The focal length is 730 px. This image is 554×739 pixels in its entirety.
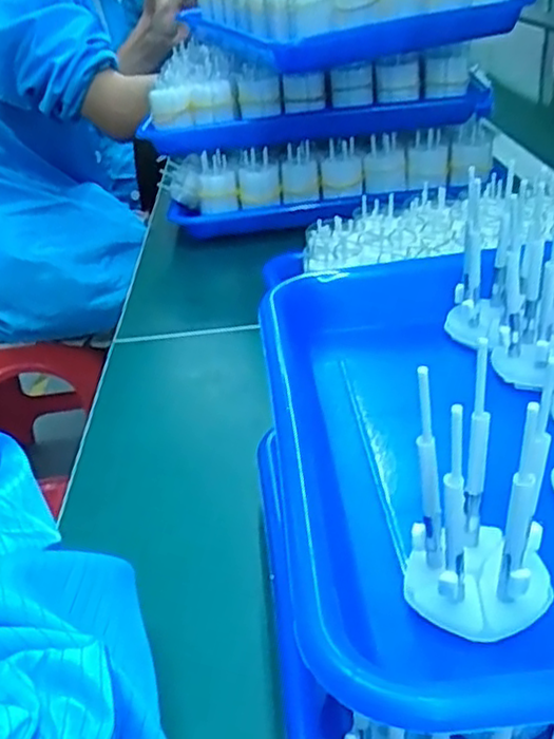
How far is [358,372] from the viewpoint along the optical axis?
13.88 inches

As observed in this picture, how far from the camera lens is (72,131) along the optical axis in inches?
44.97

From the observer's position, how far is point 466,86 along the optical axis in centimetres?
72.9

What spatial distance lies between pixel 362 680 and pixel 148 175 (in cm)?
187.9

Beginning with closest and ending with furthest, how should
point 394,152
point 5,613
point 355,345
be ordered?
1. point 5,613
2. point 355,345
3. point 394,152

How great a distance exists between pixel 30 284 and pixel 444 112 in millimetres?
762

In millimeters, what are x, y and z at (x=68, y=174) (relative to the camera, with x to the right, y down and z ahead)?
(-369, -343, 1308)

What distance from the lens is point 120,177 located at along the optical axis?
1.868m

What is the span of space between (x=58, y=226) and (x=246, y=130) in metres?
0.609

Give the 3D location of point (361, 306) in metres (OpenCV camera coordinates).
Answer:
(0.041, -0.030, 0.363)

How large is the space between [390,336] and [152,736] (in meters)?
0.212

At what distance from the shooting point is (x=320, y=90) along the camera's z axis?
28.82 inches

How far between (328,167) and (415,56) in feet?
0.399

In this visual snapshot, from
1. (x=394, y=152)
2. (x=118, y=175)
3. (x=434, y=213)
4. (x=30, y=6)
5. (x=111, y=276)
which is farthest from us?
(x=118, y=175)

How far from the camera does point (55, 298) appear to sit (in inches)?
47.60

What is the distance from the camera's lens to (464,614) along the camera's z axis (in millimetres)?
195

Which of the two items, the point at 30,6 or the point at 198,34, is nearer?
the point at 198,34

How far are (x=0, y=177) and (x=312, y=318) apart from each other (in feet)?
3.199

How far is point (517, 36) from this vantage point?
2.478 metres

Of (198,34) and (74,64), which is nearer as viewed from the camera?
(198,34)

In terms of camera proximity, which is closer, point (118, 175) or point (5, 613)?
point (5, 613)

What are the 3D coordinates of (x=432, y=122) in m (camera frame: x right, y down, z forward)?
(0.146, -0.232, 0.722)

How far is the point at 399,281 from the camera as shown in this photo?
36.2 cm
